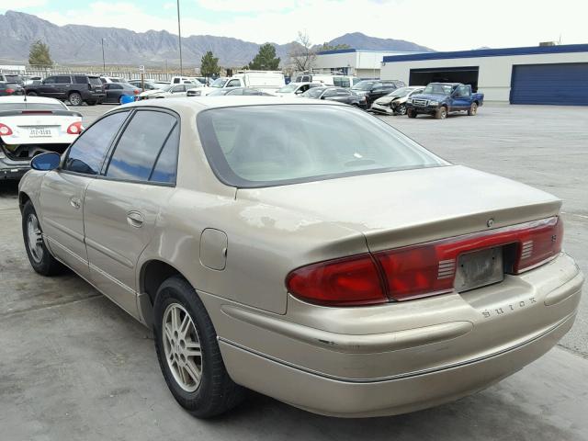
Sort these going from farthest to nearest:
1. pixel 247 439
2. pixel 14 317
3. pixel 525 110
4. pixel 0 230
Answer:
pixel 525 110
pixel 0 230
pixel 14 317
pixel 247 439

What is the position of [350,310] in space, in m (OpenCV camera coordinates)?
(0.21, 0.34, 2.20)

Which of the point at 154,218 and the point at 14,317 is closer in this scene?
the point at 154,218

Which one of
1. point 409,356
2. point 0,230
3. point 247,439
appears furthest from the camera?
point 0,230

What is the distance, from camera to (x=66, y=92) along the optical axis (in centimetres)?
3428

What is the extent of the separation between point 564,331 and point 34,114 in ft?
27.2

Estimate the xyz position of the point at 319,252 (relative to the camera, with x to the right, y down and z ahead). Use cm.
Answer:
(10, 12, 220)

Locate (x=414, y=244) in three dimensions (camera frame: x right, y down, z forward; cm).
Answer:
(48, 10, 228)

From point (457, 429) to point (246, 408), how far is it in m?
1.07

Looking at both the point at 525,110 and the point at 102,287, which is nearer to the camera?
the point at 102,287

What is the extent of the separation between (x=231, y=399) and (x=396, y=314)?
40.5 inches

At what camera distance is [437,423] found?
115 inches

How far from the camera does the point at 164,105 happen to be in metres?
3.46

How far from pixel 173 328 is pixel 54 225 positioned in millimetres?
1940

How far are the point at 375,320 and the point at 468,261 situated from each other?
0.54 meters

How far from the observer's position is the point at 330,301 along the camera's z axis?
2217 mm

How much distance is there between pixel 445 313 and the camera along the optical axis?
2246mm

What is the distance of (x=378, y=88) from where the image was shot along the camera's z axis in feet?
108

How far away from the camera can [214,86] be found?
3284 centimetres

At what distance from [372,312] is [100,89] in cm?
3568

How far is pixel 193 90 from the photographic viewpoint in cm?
3161

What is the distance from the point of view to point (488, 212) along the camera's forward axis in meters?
2.45

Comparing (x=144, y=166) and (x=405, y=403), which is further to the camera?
(x=144, y=166)
